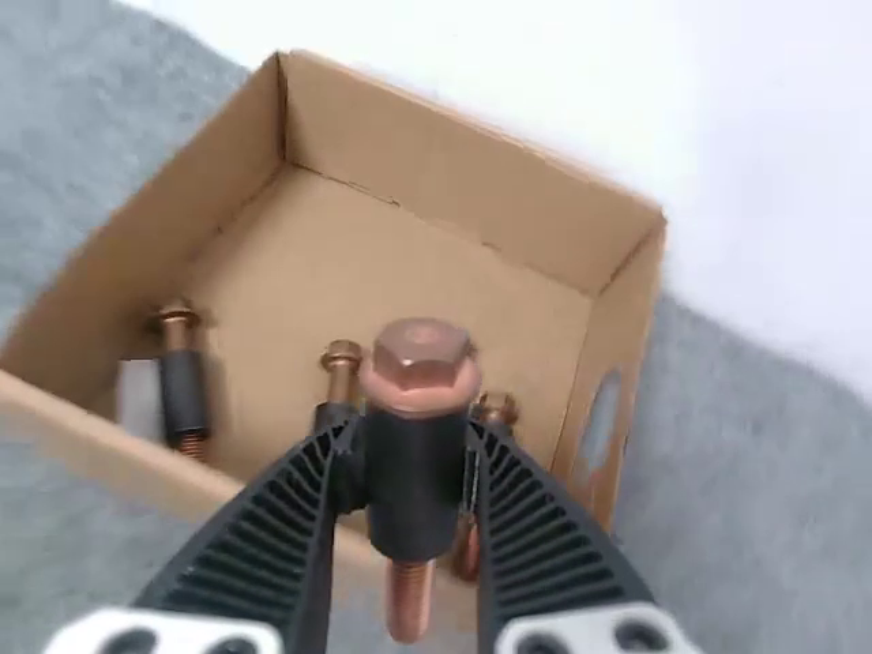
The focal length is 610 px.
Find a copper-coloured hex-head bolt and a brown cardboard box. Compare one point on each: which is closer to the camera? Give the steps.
Copper-coloured hex-head bolt: pixel (344, 354), depth ~ 26.8 cm
Brown cardboard box: pixel (337, 205), depth ~ 32.9 cm
Compare the depths: 26.8 < 32.9
Answer: copper-coloured hex-head bolt
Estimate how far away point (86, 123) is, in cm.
32.2
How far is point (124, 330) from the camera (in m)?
0.242
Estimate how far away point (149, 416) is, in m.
0.247
